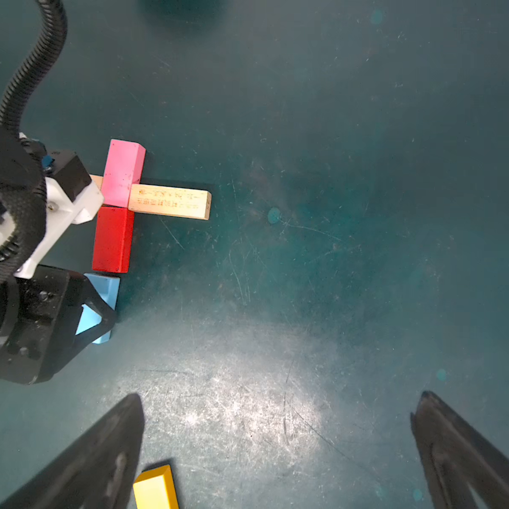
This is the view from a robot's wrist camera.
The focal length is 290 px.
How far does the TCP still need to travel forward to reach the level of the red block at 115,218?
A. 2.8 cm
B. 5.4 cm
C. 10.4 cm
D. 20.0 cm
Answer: D.
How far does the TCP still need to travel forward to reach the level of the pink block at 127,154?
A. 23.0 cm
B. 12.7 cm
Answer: A.
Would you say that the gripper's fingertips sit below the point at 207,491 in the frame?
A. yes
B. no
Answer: B.
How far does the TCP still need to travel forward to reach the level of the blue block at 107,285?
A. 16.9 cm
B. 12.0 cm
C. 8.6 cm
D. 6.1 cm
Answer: A.
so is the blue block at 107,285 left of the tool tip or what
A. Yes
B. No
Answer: A.
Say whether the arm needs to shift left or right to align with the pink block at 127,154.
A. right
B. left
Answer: B.
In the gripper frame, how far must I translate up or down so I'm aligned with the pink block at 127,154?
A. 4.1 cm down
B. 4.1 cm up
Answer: B.
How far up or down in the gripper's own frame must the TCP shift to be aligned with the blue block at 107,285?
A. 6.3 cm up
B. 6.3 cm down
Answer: B.
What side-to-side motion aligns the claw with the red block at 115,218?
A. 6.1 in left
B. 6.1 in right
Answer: A.
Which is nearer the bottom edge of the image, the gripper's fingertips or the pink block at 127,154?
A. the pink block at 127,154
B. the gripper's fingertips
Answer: B.
